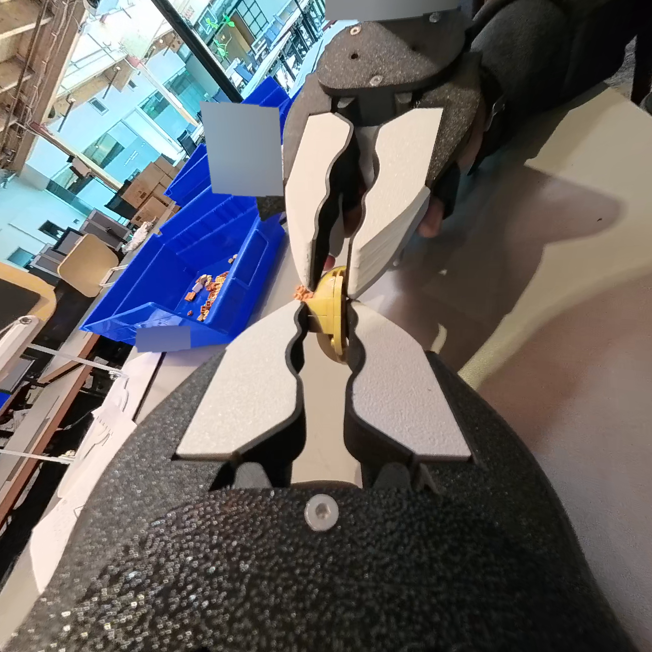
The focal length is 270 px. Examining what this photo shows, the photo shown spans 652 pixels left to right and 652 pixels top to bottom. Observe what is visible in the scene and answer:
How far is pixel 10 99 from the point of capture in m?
4.775

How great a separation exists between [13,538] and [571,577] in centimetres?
198.0

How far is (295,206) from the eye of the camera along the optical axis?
13.1cm

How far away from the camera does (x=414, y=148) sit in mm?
121

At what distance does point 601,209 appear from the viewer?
0.157 metres

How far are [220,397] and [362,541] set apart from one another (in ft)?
0.161

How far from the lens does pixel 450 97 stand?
0.122 m

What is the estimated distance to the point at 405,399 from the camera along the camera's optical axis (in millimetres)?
76

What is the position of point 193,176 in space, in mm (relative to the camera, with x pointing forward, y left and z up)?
(581, 282, 317)

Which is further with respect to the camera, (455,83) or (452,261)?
(452,261)

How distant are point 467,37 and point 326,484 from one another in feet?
0.824

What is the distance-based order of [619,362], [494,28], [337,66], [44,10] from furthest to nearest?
[44,10] > [494,28] > [337,66] > [619,362]

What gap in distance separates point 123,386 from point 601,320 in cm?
60.1

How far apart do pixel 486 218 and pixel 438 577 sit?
0.732 ft

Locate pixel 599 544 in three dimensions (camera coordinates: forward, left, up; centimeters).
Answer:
(10.0, -9.9, -7.9)

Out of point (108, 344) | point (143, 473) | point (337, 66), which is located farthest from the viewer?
point (108, 344)

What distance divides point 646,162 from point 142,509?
270mm

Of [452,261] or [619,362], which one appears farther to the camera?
[452,261]

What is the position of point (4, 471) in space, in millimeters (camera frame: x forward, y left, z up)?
(1263, 1484, -671)

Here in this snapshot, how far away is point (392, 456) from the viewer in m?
0.065

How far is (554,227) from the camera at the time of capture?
0.168m

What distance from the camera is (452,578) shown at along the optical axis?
0.042 meters

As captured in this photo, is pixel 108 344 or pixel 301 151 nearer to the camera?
pixel 301 151
